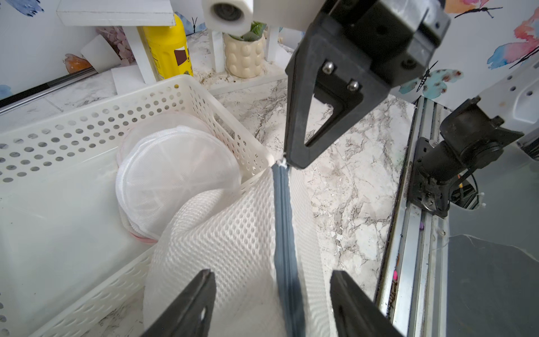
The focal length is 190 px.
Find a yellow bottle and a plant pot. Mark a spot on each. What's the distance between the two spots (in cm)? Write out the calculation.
Yellow bottle: at (167, 40), depth ~ 35.3 cm
Plant pot: at (244, 54), depth ~ 44.4 cm
Offset in the image plane ~ 13.4 cm
Depth offset = 44.4 - 35.3 = 9.1 cm
Straight-line distance = sqrt(offset in the image plane**2 + depth offset**2) = sqrt(13.4**2 + 9.1**2) = 16.2 cm
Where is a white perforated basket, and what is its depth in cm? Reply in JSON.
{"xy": [73, 262], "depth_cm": 24.0}
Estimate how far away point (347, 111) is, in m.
0.12
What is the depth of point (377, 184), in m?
0.39
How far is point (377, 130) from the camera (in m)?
0.48
